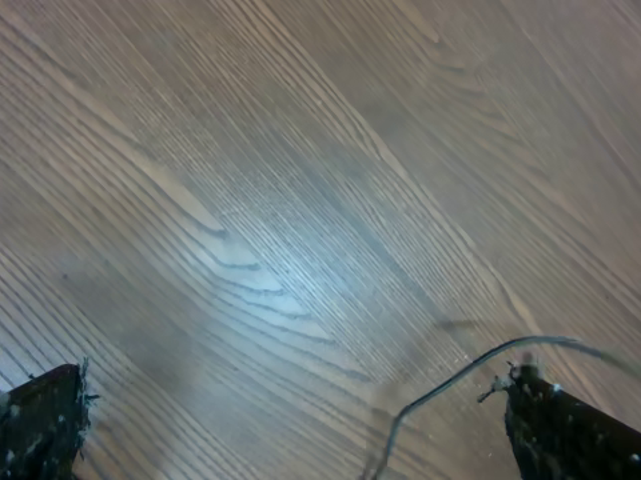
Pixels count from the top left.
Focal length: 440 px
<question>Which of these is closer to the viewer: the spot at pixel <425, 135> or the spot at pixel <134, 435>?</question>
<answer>spot at pixel <134, 435></answer>
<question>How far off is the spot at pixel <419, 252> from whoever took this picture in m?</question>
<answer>0.408</answer>
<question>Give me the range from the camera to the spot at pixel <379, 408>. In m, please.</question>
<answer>0.385</answer>
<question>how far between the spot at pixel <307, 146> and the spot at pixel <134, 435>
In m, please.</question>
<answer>0.271</answer>
